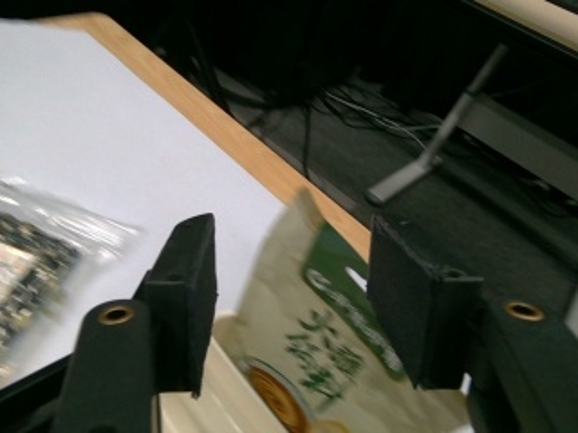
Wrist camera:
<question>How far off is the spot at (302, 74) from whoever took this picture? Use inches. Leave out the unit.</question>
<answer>66.2</answer>
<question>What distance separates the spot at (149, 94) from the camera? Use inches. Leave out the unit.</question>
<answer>19.7</answer>
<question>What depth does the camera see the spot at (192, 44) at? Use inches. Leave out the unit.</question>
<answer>61.0</answer>
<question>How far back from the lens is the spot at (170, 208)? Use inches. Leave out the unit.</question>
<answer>15.3</answer>
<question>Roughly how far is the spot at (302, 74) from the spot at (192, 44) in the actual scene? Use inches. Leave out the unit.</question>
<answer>18.6</answer>
